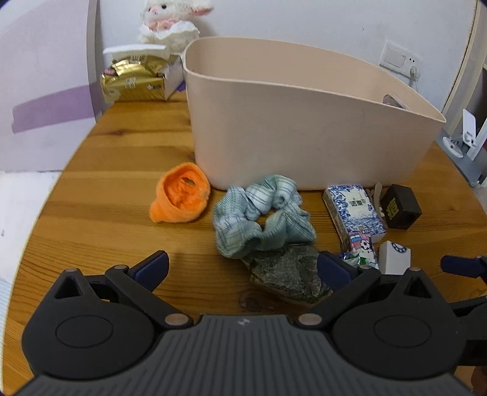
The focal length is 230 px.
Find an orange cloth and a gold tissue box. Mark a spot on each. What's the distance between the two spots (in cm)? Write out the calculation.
Orange cloth: pixel (180, 192), depth ≈ 20.2 cm
Gold tissue box: pixel (137, 81), depth ≈ 32.6 cm
Offset across the image ≈ 23.6 cm
Depth offset = 32.6 − 20.2 = 12.4 cm
Distance = √(offset across the image² + depth offset²) = √(23.6² + 12.4²) = 26.7 cm
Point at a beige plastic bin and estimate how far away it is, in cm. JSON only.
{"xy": [304, 122], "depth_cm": 15.6}
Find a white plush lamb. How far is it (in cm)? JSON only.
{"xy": [170, 24], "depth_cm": 34.0}
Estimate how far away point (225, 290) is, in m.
0.164
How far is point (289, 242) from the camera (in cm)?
16.5
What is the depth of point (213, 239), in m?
0.192
